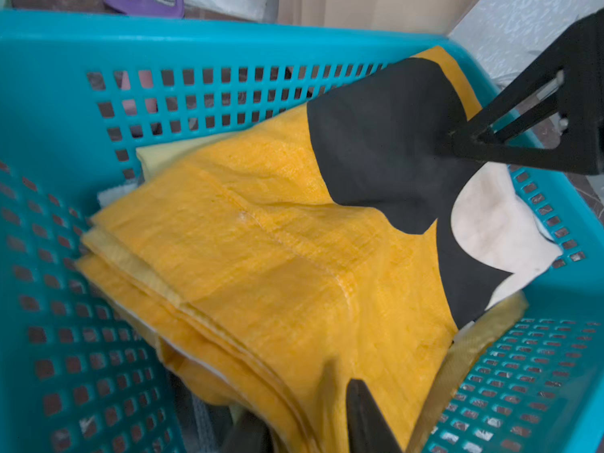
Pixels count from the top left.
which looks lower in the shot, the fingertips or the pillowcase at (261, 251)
The fingertips

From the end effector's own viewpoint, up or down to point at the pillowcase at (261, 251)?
Up

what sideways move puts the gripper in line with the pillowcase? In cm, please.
Left by 2.3cm

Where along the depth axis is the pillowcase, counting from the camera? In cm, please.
12.3cm

